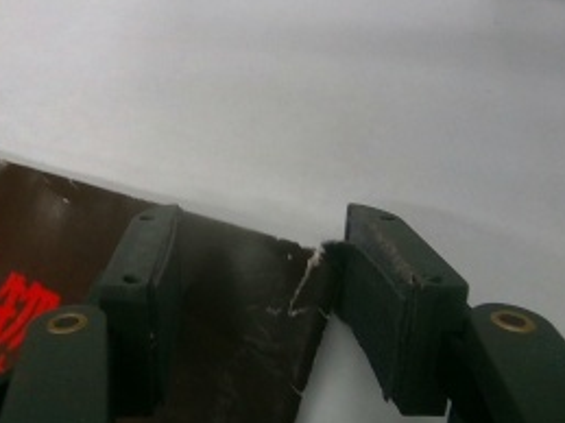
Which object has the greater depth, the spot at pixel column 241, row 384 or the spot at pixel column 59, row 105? spot at pixel column 59, row 105
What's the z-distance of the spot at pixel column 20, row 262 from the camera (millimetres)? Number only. 127
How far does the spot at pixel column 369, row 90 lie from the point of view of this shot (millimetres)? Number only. 135
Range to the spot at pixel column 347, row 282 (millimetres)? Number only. 94
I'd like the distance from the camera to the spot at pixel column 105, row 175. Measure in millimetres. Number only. 137
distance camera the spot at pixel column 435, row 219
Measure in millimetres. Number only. 118
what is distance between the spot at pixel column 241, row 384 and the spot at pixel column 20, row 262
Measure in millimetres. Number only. 79
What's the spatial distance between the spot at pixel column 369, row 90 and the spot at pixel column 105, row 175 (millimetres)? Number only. 80
